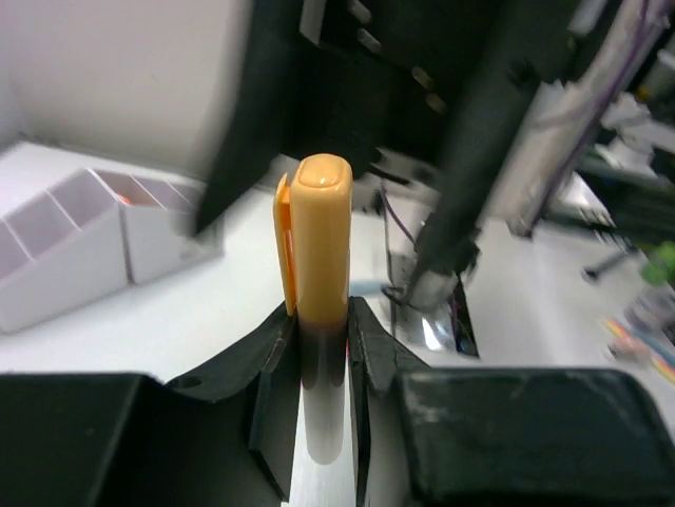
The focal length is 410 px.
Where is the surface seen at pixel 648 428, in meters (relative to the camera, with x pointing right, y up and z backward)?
(0.025, -0.014, -0.033)

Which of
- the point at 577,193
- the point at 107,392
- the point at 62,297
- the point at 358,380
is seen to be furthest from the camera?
the point at 577,193

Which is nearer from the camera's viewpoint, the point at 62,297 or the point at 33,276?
the point at 33,276

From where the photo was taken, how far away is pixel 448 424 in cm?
3.2

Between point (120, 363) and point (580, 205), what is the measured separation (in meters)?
1.085

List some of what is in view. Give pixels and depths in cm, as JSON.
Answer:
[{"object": "white organiser", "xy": [158, 251], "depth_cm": 54.4}, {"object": "table", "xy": [200, 317], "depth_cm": 53.8}, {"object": "orange marker", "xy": [322, 243], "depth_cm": 10.0}]

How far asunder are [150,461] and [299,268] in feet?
0.241

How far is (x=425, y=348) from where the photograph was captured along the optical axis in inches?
22.61

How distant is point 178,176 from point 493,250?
637mm

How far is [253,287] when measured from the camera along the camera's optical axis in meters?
0.600

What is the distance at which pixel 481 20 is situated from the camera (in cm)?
13.7

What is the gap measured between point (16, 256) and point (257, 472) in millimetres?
520

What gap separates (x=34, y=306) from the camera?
459 millimetres

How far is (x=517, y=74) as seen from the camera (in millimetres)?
117

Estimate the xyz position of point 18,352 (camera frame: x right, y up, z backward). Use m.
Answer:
(-0.353, -0.102, -0.446)

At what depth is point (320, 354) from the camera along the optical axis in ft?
0.411

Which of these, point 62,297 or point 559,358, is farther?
point 559,358

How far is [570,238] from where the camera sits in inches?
36.25
